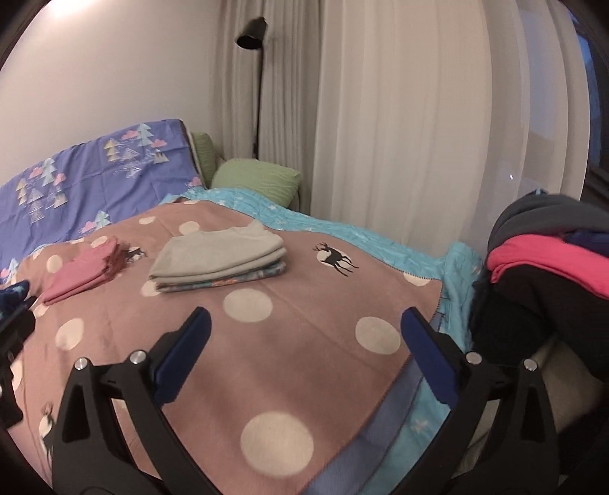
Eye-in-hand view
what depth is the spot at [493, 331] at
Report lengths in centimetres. 19.8 centimetres.
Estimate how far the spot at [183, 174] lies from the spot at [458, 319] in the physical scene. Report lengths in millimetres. I get 1248 millimetres.
